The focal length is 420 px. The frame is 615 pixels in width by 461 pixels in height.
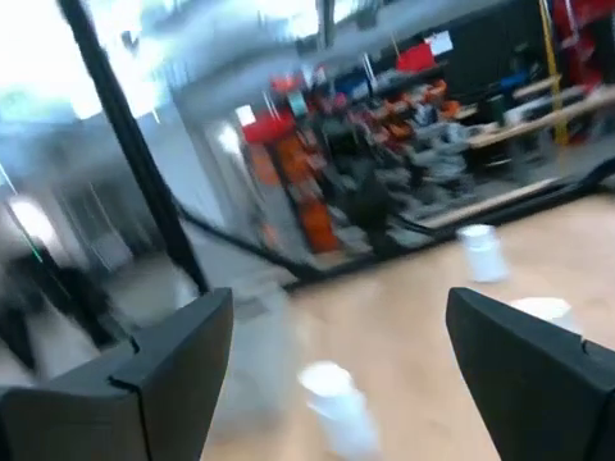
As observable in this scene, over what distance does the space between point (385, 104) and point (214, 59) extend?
1.966 m

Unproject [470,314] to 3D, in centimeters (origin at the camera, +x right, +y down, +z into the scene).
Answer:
(3.6, 1.9, 9.2)

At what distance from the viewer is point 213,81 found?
386.7 centimetres

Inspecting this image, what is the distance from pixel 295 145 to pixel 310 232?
67.3cm

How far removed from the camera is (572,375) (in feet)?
0.210

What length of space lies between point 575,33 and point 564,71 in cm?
27.9

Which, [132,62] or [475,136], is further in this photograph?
[132,62]

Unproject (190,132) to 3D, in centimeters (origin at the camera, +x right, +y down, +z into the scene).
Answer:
(-114.2, -95.2, 400.6)

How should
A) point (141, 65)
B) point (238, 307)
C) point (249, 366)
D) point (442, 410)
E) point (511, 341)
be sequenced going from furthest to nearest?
point (141, 65) → point (238, 307) → point (249, 366) → point (442, 410) → point (511, 341)

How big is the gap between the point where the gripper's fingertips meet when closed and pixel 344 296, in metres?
0.615

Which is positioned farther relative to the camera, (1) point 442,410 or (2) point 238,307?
(2) point 238,307

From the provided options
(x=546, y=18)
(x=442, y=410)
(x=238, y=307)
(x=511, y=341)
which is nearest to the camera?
(x=511, y=341)

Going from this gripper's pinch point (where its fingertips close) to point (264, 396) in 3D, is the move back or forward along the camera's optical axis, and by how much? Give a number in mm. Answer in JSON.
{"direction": "forward", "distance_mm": 334}

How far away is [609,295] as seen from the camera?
44.6 cm

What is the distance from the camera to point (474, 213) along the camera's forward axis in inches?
32.10

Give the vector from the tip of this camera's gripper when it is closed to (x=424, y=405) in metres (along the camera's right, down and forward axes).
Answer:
(0.102, 0.146, 0.282)

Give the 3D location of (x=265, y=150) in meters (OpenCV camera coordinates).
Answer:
(-0.300, -0.571, 2.966)

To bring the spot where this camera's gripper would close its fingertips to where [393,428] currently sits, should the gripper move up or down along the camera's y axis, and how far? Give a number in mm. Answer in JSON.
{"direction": "down", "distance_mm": 161}

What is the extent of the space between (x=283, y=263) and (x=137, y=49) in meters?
3.877

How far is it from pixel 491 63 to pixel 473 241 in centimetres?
355.6

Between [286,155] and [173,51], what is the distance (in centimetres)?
181.3

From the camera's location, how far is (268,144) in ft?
9.565

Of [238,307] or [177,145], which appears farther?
[177,145]

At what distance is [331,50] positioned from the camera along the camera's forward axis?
3659 mm

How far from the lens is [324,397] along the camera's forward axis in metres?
0.347

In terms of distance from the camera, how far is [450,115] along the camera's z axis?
102.22 inches

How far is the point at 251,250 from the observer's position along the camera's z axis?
0.781 m
